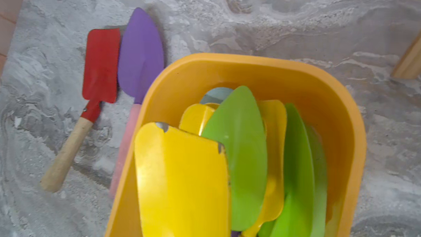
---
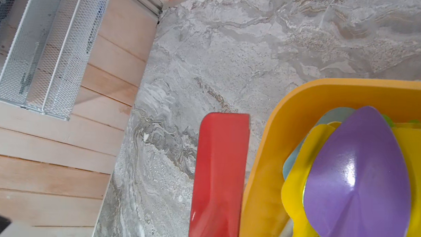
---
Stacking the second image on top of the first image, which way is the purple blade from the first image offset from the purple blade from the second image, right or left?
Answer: left
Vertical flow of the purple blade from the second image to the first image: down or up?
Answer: up
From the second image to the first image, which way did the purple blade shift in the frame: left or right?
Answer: left
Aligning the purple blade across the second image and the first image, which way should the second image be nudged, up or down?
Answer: up
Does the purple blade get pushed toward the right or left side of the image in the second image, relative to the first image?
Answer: right
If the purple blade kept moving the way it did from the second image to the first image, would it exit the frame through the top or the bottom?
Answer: the top
